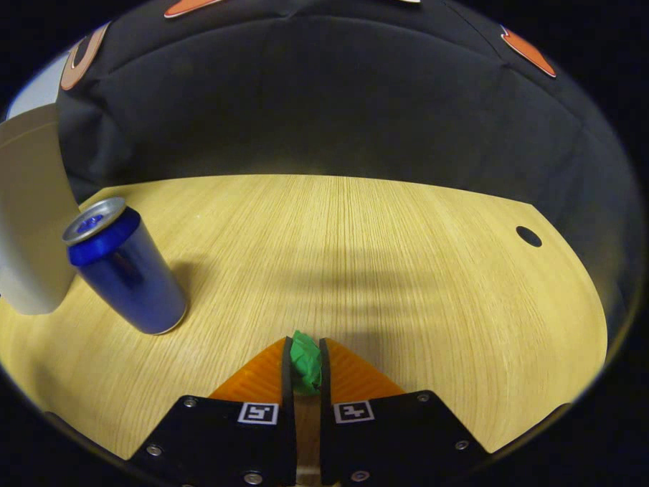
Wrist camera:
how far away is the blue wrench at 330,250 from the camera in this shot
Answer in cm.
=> not in the image
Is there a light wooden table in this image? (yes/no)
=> yes
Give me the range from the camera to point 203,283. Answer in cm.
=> 20.0 centimeters
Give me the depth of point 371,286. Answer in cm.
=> 20.7 centimeters
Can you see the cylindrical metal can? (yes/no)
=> yes
